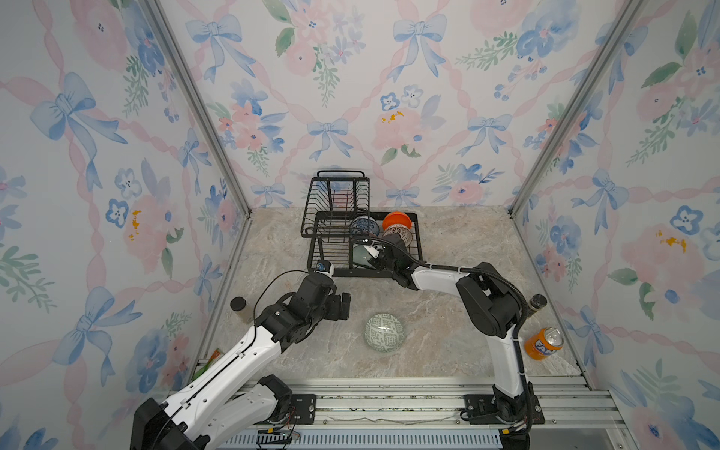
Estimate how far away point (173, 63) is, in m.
0.780
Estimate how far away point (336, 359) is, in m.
0.837
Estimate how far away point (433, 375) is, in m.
0.813
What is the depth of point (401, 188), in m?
1.192
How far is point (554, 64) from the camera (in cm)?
82.4
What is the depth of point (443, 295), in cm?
97.7
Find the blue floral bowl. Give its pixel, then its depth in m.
(361, 223), 1.105 m
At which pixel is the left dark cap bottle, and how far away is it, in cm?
(237, 303), 84.3 cm
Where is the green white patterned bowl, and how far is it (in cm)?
(384, 332), 87.9 cm
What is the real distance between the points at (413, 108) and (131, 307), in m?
0.957
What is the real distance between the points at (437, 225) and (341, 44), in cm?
73.6
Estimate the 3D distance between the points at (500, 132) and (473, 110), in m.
0.137
